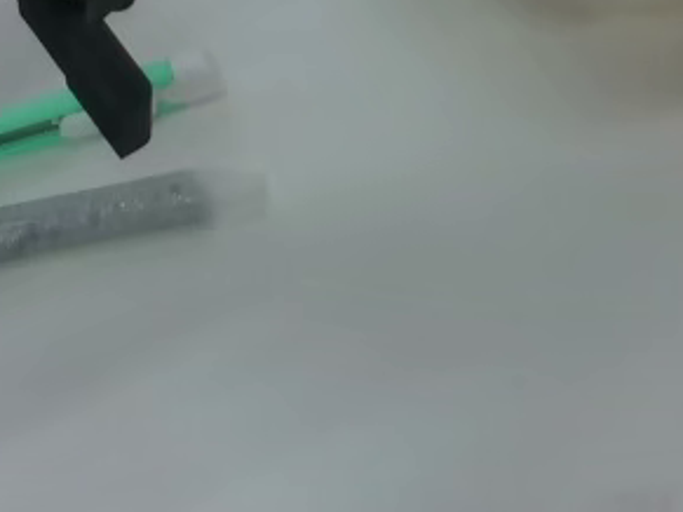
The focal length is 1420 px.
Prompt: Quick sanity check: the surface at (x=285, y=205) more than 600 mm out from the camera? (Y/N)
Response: N.

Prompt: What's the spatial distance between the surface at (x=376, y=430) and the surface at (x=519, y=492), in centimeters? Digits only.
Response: 3.7

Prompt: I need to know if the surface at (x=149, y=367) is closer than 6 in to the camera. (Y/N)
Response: N.

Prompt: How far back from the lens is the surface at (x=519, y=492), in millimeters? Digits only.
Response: 320

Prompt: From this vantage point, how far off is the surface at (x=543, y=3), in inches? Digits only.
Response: 16.1

